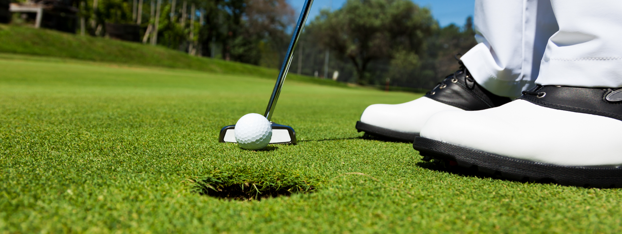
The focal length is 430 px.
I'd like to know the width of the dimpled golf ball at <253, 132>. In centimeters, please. 4.1
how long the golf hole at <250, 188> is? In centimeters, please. 11.0
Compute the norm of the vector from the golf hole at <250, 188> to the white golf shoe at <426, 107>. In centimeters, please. 28.9
